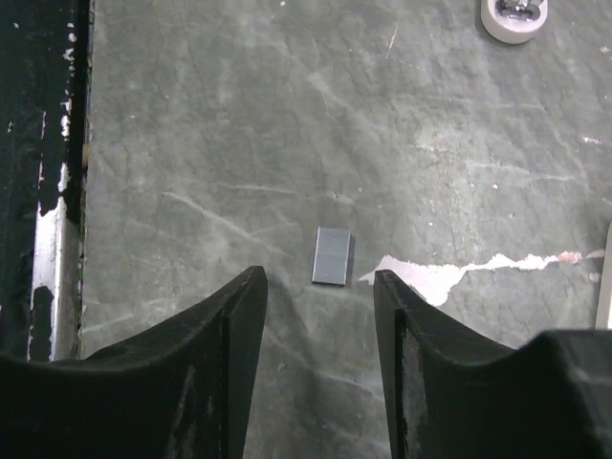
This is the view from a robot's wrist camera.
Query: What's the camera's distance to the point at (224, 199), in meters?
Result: 0.163 metres from the camera.
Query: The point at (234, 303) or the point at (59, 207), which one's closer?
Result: The nearer one is the point at (234, 303).
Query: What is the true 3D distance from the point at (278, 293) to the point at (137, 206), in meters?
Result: Around 0.064 metres, point to point.
